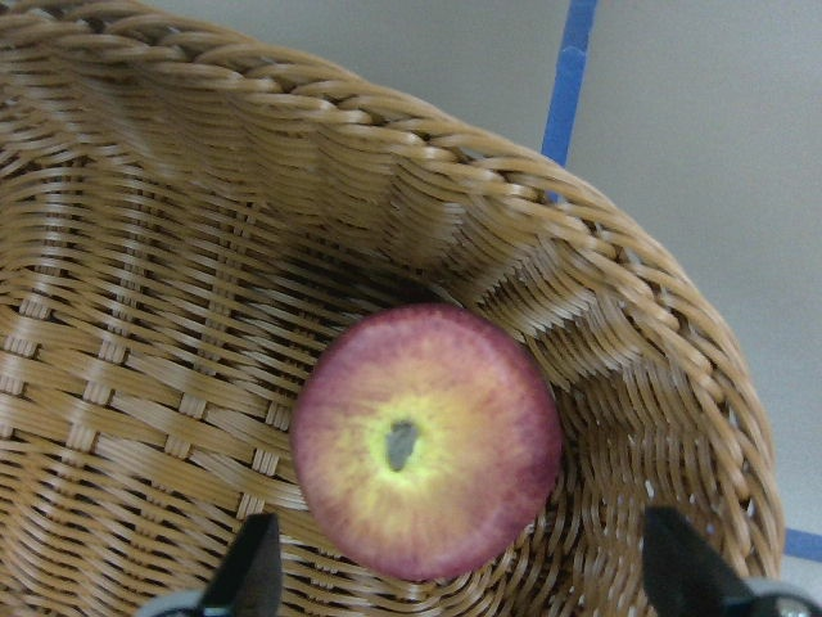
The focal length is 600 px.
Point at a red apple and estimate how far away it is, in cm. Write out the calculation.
Position in the image: (427, 440)
Edge pixels: (378, 314), (473, 568)
Size in the image = √((473 - 378)² + (568 - 314)²) = 271 px
Real size ≈ 7.5 cm
Distance = focal length × real size / size in the image = 600 × 7.5 / 271 = 16.6 cm
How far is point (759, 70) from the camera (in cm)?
22.4
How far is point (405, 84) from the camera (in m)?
0.227
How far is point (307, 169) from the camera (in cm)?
18.4
